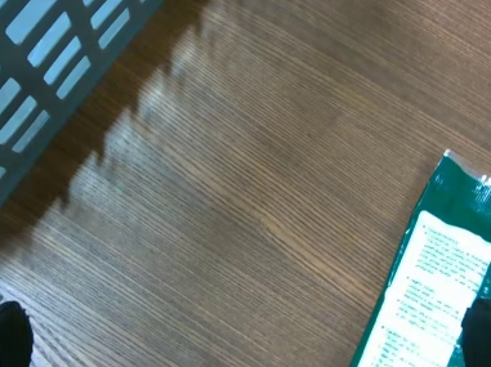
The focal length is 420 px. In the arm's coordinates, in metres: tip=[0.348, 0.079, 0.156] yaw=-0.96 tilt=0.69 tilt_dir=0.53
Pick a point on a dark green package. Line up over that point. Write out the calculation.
Dark green package: pixel (490, 247)
Where the gripper would land: (229, 293)
Offset right in the picture ≈ 0.166 m
Offset up in the picture ≈ 0.030 m
Picture right, in the arm's axes = (cos(yaw), sin(yaw)) = (cos(-0.96), sin(-0.96)) = (0.574, -0.819)
Picture up, in the arm's axes = (-sin(yaw), cos(yaw)) = (0.819, 0.574)
Move = offset right · picture right + offset up · picture up = 0.166 · (0.574, -0.819) + 0.030 · (0.819, 0.574) = (0.120, -0.119) m
New position = tip + move = (0.348, 0.079) + (0.120, -0.119) = (0.468, -0.040) m
Length of the move = √(0.120² + (-0.119)²) = 0.169 m
Already lined up (within 0.02 m)? 0.169 ≥ 0.02, so no
